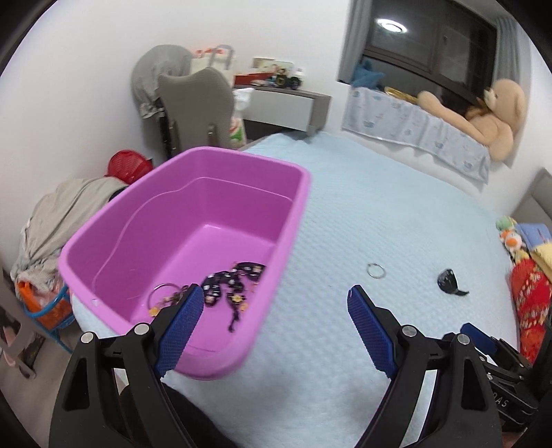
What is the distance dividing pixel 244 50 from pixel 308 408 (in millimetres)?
1847

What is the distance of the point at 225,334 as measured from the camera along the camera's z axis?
305 millimetres

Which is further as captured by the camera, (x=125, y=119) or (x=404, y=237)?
(x=125, y=119)

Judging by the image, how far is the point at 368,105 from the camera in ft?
3.565

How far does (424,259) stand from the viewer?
0.501 m

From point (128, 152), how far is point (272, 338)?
3.583 ft

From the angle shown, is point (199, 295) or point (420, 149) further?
point (420, 149)

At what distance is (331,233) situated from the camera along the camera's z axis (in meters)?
0.530

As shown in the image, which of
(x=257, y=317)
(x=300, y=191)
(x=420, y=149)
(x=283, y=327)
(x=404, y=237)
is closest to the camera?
(x=257, y=317)

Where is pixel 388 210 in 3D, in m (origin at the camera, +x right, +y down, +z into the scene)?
(0.394, -0.071, 0.667)

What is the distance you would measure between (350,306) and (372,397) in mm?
287

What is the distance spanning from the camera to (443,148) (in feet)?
3.288

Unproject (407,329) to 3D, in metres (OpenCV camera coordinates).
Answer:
(0.054, 0.041, 0.067)

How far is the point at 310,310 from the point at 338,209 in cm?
35.1

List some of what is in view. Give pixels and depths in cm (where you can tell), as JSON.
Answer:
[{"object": "purple tub", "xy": [293, 221], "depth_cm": 24.8}, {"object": "thin metal hoop", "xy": [162, 293]}, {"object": "tan plush bear", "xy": [497, 114]}]

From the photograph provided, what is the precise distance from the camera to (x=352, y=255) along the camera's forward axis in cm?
48.1

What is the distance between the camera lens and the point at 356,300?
102 mm

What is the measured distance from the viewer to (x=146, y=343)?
0.061m
